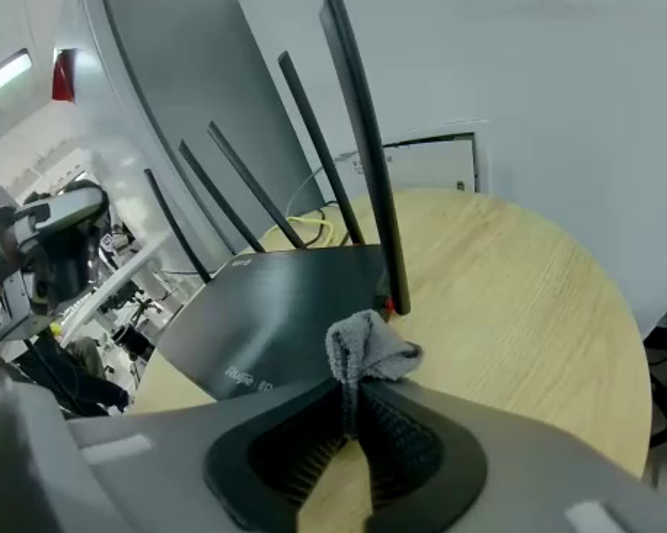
> Which has the larger distance to the camera, point [471, 95] or point [265, 325]?
point [471, 95]
> Depth comparison between point [268, 385] and point [399, 415]: which is farther?
point [268, 385]
> Tell me the distance from the viewpoint to point [287, 344]. No need to be exact.
approx. 14 cm
> Estimate the camera's range to point [425, 214]. No need to be exact.
approx. 28 cm
> Where along the depth axis is point [479, 197], counting from the camera? No need to be exact.
approx. 26 cm
